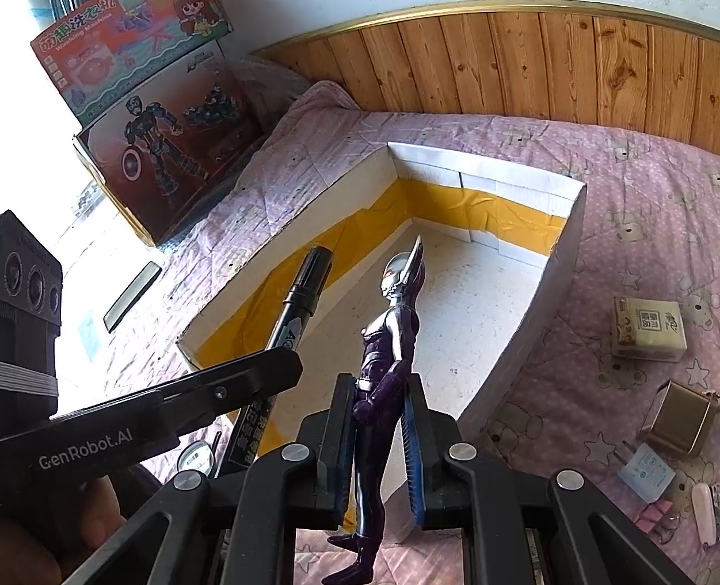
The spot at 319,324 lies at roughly 40.1cm from the camera.
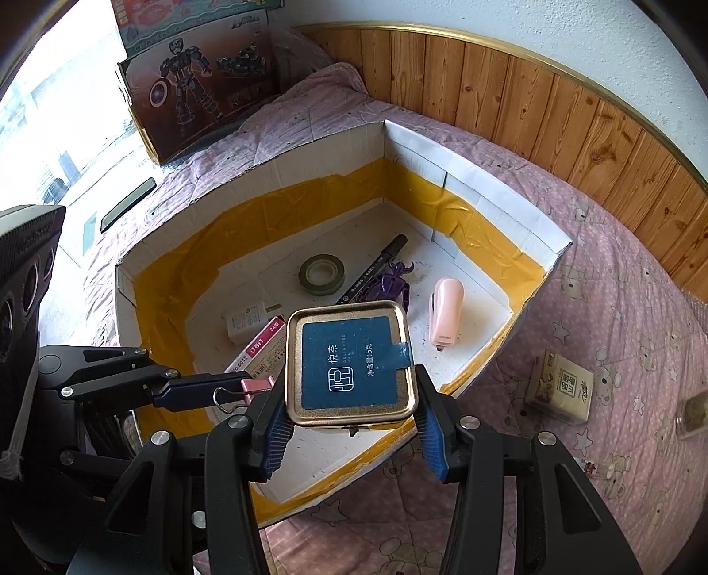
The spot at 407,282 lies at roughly 28.3cm from the camera.
